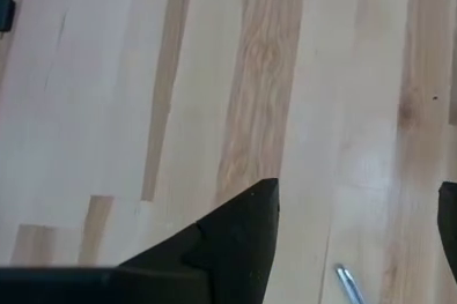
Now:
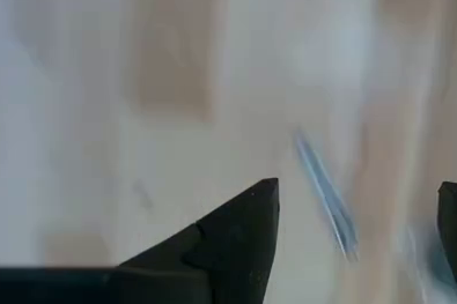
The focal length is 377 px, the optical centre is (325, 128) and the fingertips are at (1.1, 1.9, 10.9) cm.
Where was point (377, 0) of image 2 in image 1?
[397, 157]
